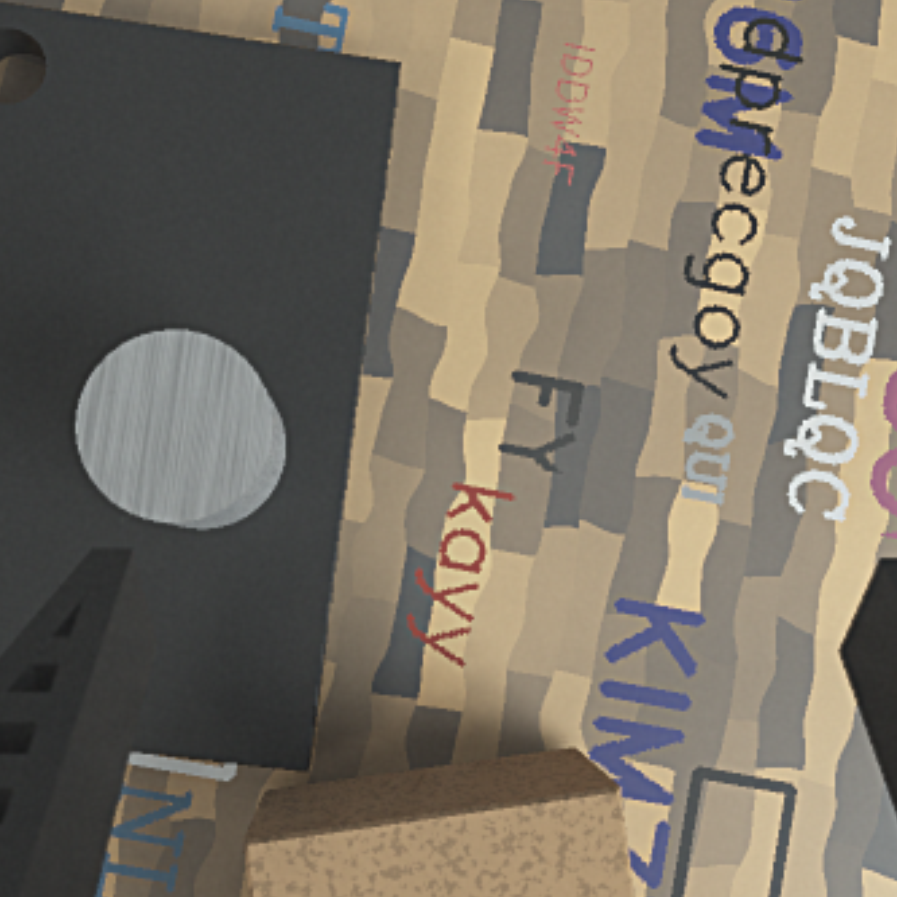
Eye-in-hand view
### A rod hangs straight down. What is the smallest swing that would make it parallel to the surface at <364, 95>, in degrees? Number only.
90

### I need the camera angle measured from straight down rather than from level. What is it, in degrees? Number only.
8

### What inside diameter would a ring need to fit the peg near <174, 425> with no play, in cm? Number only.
3.3

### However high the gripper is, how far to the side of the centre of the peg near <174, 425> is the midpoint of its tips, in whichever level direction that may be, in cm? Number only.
5.6

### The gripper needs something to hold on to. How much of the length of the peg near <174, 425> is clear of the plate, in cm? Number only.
3.0

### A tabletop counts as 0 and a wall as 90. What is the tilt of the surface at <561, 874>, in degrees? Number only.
0

